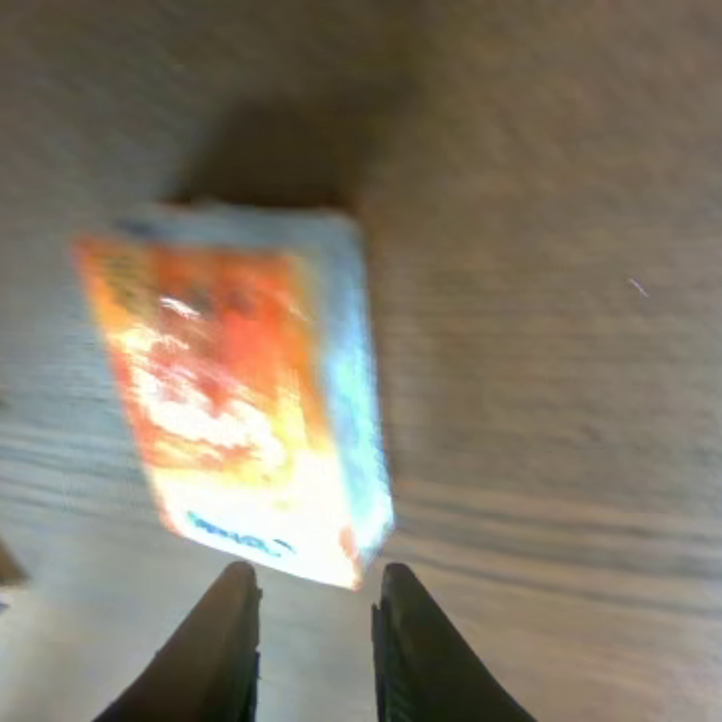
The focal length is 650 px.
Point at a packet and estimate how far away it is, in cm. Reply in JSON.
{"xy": [223, 283], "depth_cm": 10.8}
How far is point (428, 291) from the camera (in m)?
0.123
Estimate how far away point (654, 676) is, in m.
0.147
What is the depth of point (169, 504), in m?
0.141
